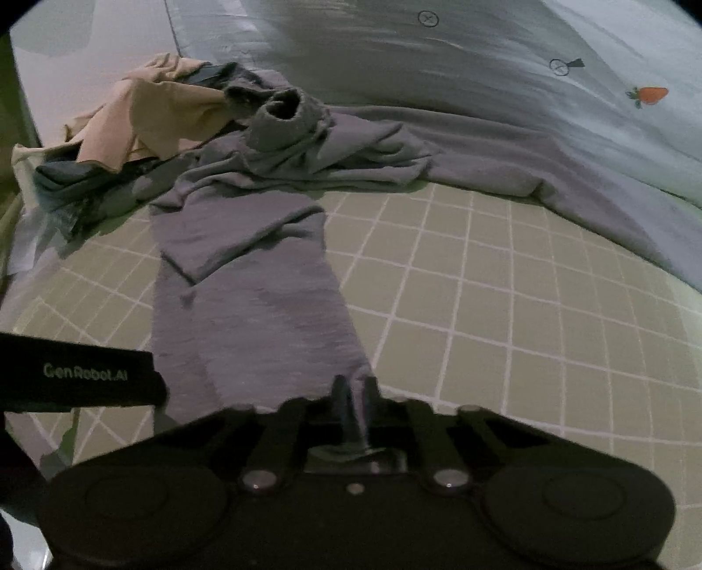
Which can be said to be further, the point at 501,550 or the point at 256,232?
the point at 256,232

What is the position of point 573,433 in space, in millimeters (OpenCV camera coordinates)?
(124, 72, 148)

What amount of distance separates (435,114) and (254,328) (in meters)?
0.408

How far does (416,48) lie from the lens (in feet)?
1.078

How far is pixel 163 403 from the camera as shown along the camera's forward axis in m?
0.160

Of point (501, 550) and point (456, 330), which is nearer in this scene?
point (501, 550)

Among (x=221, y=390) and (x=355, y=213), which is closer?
(x=221, y=390)

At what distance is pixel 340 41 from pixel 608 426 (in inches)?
20.76

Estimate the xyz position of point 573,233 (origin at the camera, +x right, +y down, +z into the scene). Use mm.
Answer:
(214, -74, 266)

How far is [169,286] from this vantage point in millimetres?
233

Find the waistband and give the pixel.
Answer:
(285,119)

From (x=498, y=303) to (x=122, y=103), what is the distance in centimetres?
43.2

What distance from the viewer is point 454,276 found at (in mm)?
232

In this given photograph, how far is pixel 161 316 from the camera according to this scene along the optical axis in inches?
8.28

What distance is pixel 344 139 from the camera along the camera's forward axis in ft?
0.995

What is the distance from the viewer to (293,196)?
0.305 meters

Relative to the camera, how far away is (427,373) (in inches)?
7.18

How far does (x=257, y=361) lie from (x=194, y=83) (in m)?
0.408
